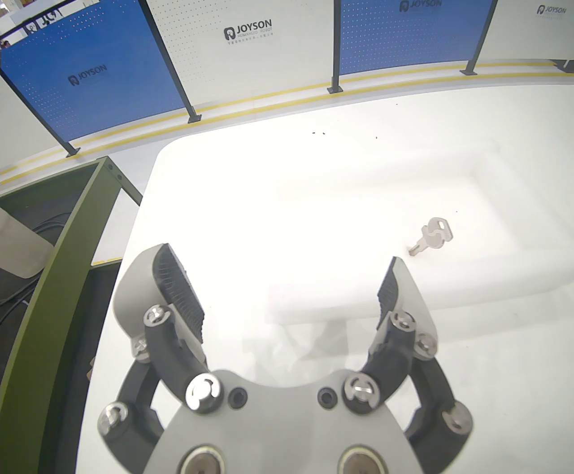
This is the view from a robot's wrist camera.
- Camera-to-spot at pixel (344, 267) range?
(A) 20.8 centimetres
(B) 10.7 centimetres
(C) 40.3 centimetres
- (A)
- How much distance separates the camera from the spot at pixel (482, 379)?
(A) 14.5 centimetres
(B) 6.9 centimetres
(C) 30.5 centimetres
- (A)
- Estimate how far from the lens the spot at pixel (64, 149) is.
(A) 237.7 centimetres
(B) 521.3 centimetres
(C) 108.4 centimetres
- (A)
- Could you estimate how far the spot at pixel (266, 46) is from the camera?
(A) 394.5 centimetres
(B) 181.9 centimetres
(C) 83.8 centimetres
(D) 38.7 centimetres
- (B)
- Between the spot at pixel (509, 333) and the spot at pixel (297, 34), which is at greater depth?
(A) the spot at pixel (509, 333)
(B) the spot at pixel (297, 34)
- (B)
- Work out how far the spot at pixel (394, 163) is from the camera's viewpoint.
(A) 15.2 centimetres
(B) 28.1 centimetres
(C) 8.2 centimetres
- (B)
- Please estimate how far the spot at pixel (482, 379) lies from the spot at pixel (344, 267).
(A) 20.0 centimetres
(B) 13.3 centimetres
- (B)
